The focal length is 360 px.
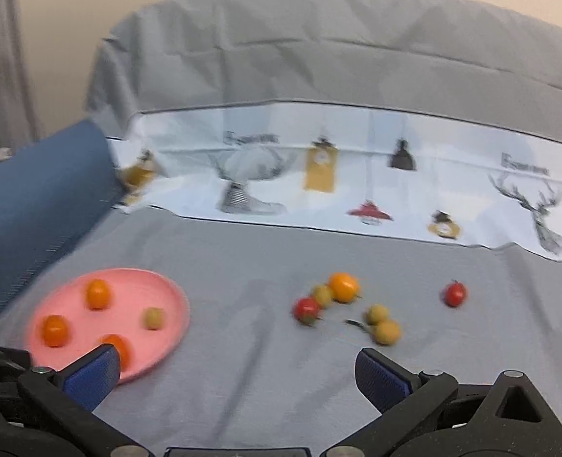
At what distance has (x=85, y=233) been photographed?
58.6 centimetres

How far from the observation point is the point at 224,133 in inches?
29.70

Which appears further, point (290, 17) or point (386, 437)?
point (290, 17)

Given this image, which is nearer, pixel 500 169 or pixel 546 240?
pixel 546 240

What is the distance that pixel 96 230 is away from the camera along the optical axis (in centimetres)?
59.6

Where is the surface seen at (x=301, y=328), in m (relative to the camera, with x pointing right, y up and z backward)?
(0.025, -0.116, -0.418)

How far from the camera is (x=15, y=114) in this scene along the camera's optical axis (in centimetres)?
87.8

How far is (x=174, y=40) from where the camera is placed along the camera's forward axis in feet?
2.30

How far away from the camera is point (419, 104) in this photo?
69.5cm

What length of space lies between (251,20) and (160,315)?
602 mm

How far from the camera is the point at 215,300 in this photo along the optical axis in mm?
464

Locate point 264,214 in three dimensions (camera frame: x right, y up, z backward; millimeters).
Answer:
(-29, 26, -661)

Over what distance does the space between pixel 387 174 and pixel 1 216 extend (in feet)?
2.26

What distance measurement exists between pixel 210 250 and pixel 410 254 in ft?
1.03

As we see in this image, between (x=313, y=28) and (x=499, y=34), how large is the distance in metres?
0.42

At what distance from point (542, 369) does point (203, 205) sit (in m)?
0.61

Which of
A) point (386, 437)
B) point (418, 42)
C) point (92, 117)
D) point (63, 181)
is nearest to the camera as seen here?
point (386, 437)

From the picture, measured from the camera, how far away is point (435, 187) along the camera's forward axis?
701 mm

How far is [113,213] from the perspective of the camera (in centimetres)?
66.0

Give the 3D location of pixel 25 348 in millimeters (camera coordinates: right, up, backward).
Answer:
(-300, -138, -339)

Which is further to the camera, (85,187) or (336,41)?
(336,41)

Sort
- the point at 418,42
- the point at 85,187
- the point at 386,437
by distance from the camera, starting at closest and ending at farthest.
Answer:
the point at 386,437, the point at 85,187, the point at 418,42

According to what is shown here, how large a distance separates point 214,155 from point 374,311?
50.2cm
